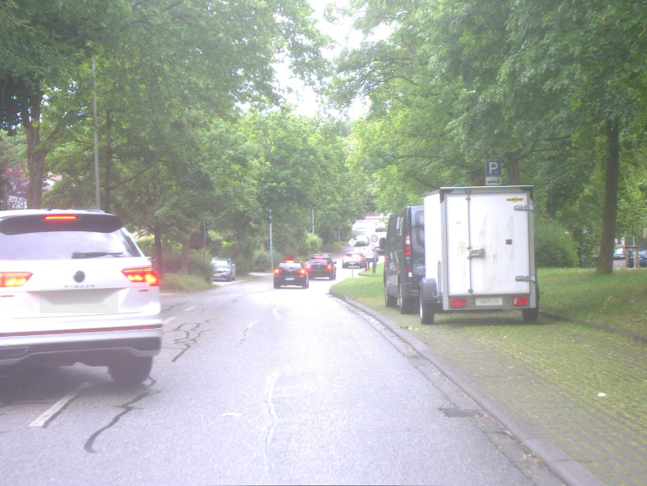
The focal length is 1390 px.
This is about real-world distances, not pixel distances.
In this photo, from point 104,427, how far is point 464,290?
10971mm

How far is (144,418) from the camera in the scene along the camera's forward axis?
10655 millimetres

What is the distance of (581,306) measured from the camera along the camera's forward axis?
2254 centimetres

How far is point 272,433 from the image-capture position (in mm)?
10015

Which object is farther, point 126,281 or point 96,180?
point 96,180

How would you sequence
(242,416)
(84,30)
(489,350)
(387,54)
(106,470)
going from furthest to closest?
1. (387,54)
2. (84,30)
3. (489,350)
4. (242,416)
5. (106,470)

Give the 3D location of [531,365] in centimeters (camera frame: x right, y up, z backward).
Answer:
(217, -126, -1448)

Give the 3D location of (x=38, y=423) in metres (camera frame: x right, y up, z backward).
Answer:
(-2.17, -1.36, -10.55)

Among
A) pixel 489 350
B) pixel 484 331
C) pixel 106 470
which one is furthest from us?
pixel 484 331

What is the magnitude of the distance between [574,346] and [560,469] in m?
7.80

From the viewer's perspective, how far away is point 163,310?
11834 mm

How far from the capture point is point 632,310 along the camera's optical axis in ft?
66.8

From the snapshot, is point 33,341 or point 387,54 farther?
point 387,54

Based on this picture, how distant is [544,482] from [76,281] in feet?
15.7

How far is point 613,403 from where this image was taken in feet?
36.9

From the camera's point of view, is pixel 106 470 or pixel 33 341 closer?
pixel 106 470

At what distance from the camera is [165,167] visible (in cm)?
5813

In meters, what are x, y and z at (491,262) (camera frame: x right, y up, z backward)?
(2.47, -0.29, -20.39)

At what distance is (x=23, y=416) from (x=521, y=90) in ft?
34.8

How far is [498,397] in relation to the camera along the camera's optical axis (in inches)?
472

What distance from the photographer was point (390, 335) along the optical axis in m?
19.9

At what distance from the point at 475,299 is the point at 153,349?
9.38 meters

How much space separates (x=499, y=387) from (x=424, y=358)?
3.21m
